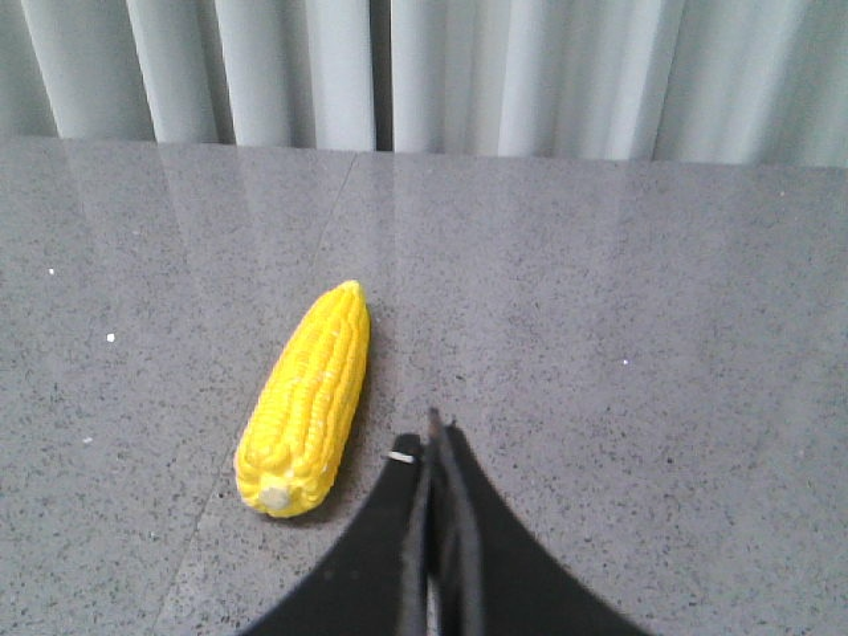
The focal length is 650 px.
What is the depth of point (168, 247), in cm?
53.0
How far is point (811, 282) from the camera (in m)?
0.494
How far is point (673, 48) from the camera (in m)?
0.634
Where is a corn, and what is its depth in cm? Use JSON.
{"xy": [286, 460], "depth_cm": 29.4}
